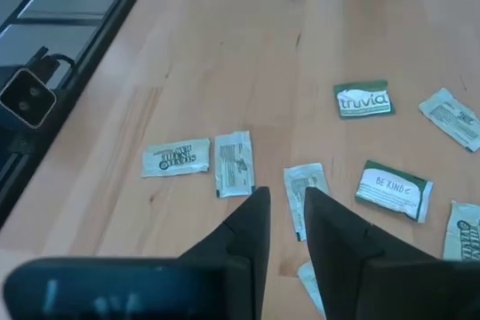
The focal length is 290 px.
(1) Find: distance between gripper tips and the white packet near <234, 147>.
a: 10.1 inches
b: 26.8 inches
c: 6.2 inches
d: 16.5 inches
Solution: c
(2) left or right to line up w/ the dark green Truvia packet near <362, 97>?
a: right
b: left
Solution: a
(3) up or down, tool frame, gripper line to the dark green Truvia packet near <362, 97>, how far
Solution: 0.5 inches up
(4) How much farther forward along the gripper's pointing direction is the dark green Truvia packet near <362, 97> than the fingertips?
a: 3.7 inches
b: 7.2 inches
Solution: b
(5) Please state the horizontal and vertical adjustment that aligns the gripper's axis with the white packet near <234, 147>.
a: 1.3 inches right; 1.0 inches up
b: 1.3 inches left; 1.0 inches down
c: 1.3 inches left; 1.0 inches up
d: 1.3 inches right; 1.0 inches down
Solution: b
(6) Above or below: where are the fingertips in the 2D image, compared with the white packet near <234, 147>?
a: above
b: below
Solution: b
